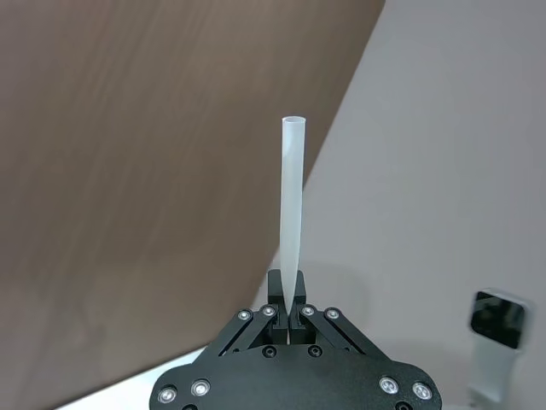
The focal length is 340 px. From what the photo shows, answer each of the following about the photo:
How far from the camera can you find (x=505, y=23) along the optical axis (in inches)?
25.74

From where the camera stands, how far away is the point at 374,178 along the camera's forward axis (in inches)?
29.17

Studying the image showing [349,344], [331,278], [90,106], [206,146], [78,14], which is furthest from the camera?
[331,278]

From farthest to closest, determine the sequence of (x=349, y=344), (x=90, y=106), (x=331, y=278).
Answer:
(x=331, y=278), (x=90, y=106), (x=349, y=344)

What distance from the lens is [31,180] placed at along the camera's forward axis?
0.905ft

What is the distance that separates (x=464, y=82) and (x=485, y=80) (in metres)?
0.037

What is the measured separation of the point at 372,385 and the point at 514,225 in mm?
645

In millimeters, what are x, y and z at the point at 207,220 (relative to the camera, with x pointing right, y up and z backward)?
(-99, -22, -519)

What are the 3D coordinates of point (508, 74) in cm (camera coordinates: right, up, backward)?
(45.9, 25.5, -64.3)

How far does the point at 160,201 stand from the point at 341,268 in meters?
0.474

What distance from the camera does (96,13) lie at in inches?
10.43

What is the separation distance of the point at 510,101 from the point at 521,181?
0.157 meters

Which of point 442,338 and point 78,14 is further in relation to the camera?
point 442,338

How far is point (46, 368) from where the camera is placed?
36.7 cm

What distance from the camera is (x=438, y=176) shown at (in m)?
0.684

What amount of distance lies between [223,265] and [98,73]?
40.5 centimetres

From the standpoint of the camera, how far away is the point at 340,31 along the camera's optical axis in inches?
25.64

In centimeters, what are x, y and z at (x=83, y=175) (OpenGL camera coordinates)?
(-17.8, 2.9, -31.3)

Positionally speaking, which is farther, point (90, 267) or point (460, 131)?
point (460, 131)

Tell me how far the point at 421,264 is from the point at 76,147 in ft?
2.102

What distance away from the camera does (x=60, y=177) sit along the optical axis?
295mm

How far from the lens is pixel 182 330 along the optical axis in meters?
0.594

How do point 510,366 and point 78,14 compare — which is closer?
point 78,14
